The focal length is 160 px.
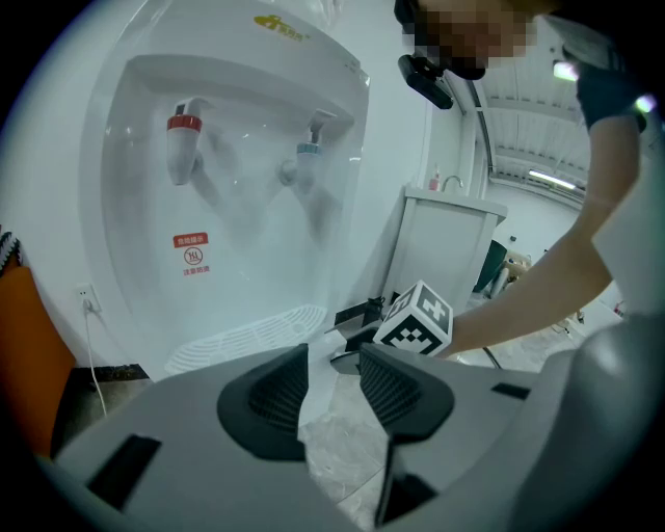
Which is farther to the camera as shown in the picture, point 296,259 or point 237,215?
point 296,259

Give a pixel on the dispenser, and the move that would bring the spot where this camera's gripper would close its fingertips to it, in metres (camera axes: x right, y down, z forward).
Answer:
(238, 187), offset (-0.105, -0.134, 0.028)

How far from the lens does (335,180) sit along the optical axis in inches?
7.61

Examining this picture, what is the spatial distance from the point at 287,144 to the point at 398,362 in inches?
8.74

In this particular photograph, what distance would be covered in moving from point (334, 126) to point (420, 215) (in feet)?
2.53

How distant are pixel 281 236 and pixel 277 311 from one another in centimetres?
11.3

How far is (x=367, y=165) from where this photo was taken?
1.874 feet

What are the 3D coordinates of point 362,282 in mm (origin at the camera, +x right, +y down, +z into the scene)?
(163, 91, 845)

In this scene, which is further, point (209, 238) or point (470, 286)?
point (470, 286)

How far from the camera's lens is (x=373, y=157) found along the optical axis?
22.52 inches

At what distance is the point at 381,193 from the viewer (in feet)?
2.24

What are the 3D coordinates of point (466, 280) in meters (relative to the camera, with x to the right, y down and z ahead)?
(0.642, 0.069, 0.617)

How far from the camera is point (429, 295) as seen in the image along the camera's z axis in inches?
7.16

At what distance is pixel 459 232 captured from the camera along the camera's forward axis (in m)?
0.62

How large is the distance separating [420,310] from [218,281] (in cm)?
22.7

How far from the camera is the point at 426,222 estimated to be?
738 mm

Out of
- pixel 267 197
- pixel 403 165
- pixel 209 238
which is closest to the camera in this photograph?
pixel 209 238

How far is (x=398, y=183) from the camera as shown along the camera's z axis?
0.73m
